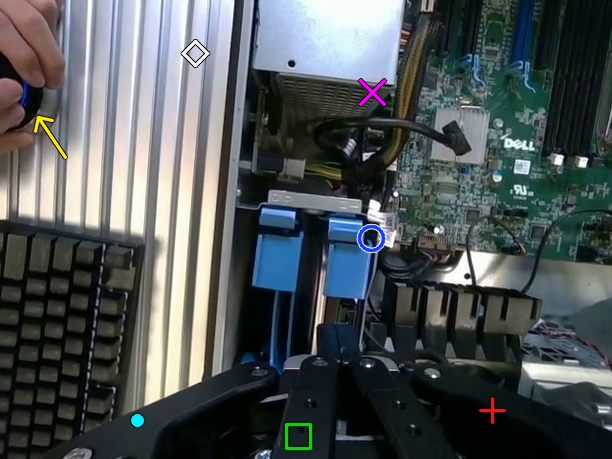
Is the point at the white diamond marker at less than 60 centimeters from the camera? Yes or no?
yes
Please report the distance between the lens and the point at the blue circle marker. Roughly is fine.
18 centimeters
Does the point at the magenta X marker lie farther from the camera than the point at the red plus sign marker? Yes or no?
yes
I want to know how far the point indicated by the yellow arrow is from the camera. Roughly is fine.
31 centimeters
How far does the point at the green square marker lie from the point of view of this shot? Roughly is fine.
7 centimeters
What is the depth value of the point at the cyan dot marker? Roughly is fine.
8 centimeters
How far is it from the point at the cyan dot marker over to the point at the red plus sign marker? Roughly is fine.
8 centimeters
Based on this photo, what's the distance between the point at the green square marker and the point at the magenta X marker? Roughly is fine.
15 centimeters
